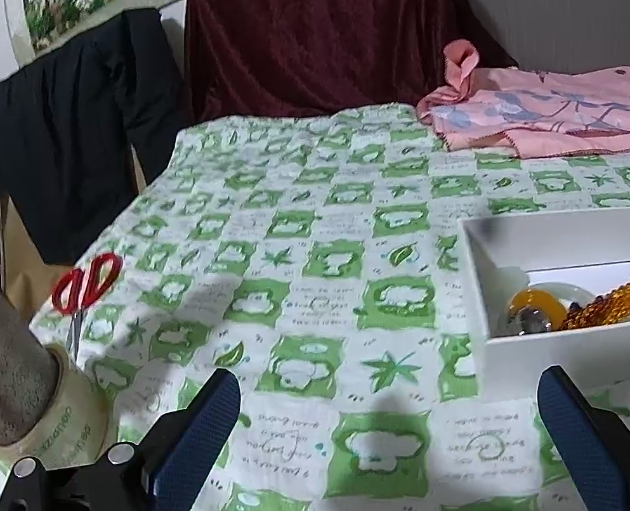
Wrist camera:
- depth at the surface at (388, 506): 13.6 cm.
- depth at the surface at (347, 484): 14.9 cm.
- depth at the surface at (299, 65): 56.3 cm.
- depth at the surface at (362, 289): 24.9 cm.
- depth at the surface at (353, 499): 14.2 cm.
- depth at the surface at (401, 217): 30.6 cm.
